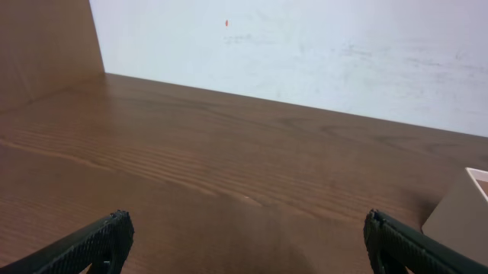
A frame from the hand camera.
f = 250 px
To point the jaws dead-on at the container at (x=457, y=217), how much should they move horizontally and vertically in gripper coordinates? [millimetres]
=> right 216 mm / down 111 mm
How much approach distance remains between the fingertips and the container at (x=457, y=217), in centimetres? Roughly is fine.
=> about 12 cm
